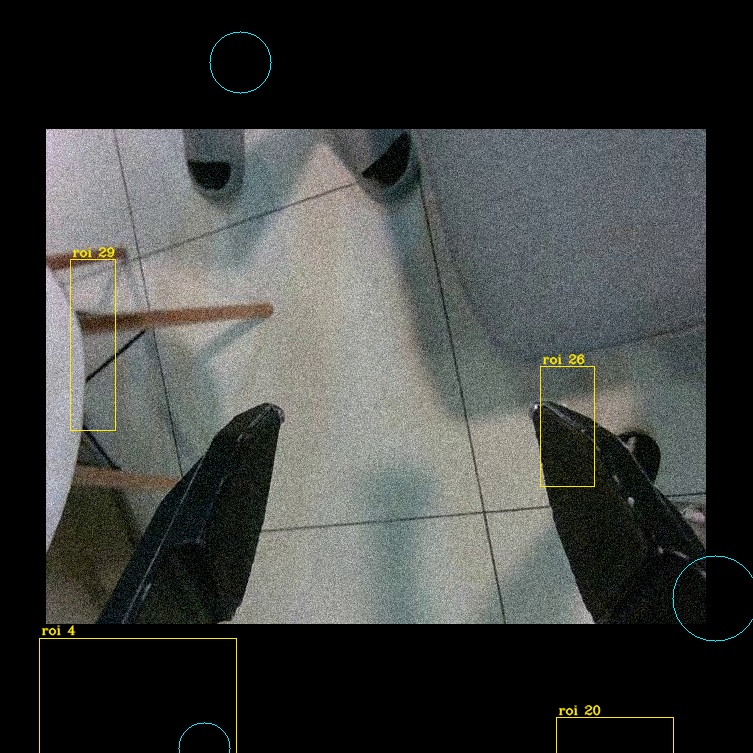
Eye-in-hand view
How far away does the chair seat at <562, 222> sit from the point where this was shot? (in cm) In camera coordinates, the chair seat at <562, 222> has a depth of 28.1cm.
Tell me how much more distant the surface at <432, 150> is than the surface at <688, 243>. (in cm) The surface at <432, 150> sits deeper in the scene than the surface at <688, 243>, by 4.9cm.
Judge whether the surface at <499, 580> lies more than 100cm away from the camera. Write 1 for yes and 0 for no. 0
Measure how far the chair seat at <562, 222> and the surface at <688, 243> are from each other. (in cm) Measured in 3D, the distance from the chair seat at <562, 222> to the surface at <688, 243> is 7.6cm.
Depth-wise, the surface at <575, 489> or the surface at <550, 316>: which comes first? Looking at the surface at <575, 489> and the surface at <550, 316>, what sits nearer the lens is the surface at <575, 489>.
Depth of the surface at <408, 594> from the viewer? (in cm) Seen from the camera, the surface at <408, 594> lies at a depth of 75.1cm.
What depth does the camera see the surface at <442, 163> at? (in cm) The camera sees the surface at <442, 163> at a depth of 30.4cm.
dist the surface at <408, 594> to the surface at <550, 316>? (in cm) The direct distance between the surface at <408, 594> and the surface at <550, 316> works out to 63.4cm.
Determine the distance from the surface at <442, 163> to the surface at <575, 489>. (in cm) The Euclidean distance from the surface at <442, 163> to the surface at <575, 489> measures 28.1cm.
